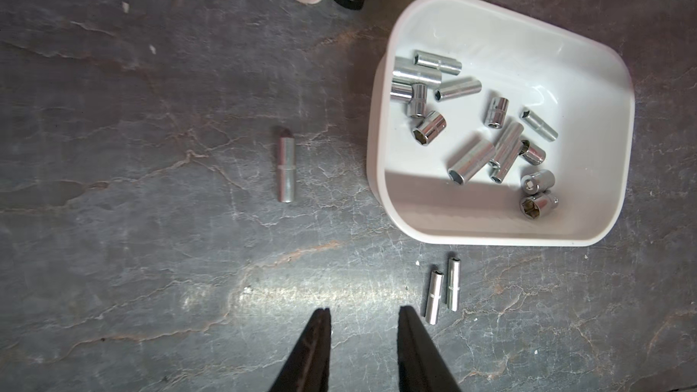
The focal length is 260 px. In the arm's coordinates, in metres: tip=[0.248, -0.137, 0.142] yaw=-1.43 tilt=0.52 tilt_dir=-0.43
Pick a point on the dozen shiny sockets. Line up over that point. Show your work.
Dozen shiny sockets: at (472, 159)
Going straight down, the gripper lands at: (318, 230)
Error right in the picture ≈ 0.143 m
Error up in the picture ≈ 0.057 m
Picture right, in the arm's axes = (cos(yaw), sin(yaw)) = (cos(-1.43), sin(-1.43)) = (0.140, -0.990)
Picture up, in the arm's axes = (-sin(yaw), cos(yaw)) = (0.990, 0.140)
Move = error right × picture right + error up × picture up = 0.143 × (0.140, -0.990) + 0.057 × (0.990, 0.140) = (0.076, -0.134) m
Goal = tip + move = (0.248, -0.137) + (0.076, -0.134) = (0.324, -0.271) m
Length of the move = √(0.076² + (-0.134)²) = 0.154 m
Lined up before the move (within 0.02 m)? 0.154 ≥ 0.02, so no
